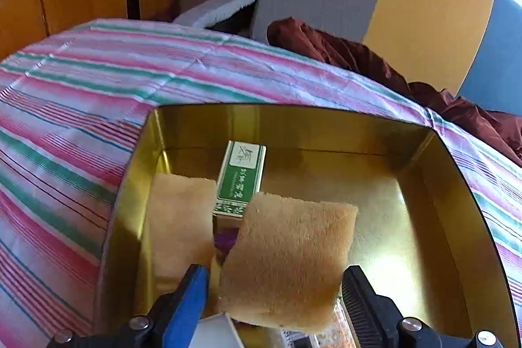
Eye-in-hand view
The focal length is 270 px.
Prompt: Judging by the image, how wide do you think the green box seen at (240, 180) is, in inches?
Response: 1.2 inches

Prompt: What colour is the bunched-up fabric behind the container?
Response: Dark reddish brown

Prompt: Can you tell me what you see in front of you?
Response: I see my gripper over an open metallic container with tan sponge-like pieces and a small box inside, resting on a striped cloth.

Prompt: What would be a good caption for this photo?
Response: A gripper reaches into a shiny tin holding sponge-like squares and small packages.

